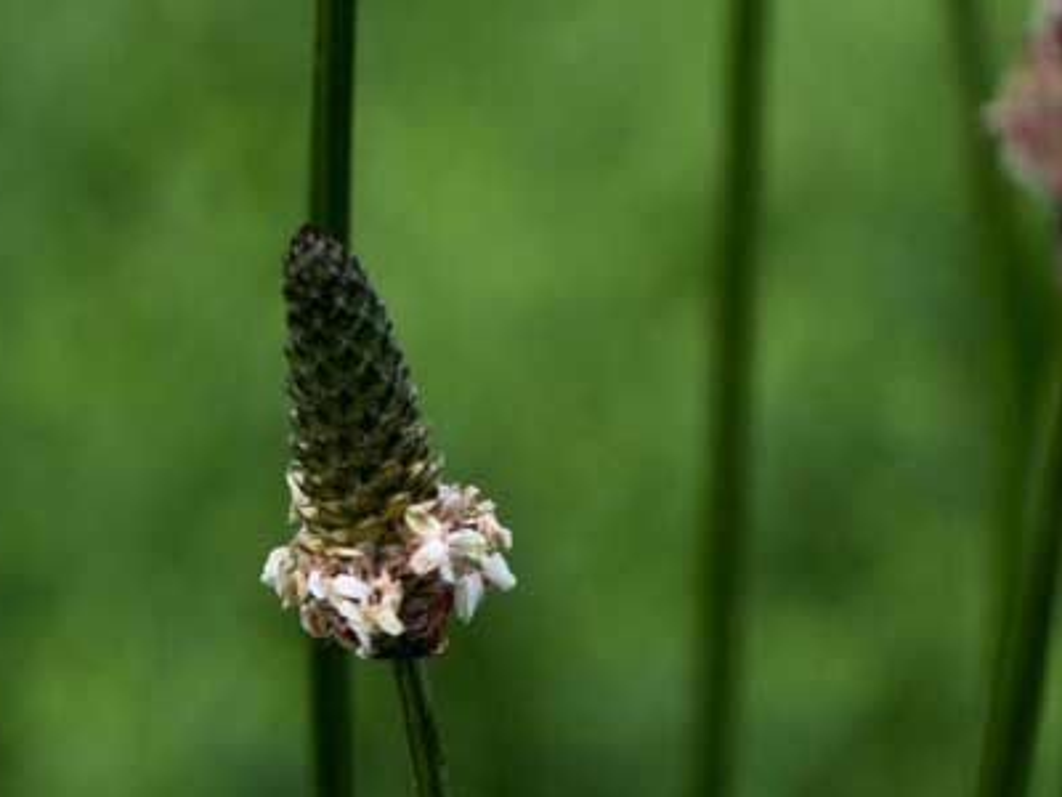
> Sanity check: how long is the flower head seen at (367, 476) really? Report lengths in cm. Roughly is fine.
2
